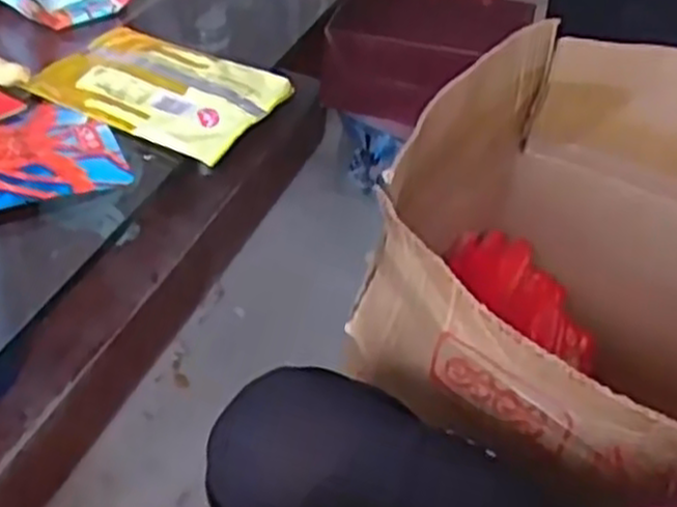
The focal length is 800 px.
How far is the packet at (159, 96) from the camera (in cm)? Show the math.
Edges: (24, 85), (293, 92)
True span ≈ 17.6 cm
Span in pixels = √((293 - 24)² + (92 - 85)²) = 269 px
Distance from the camera = focal length · true span / span in pixels = 800 · 17.6 / 269 = 52.3 cm
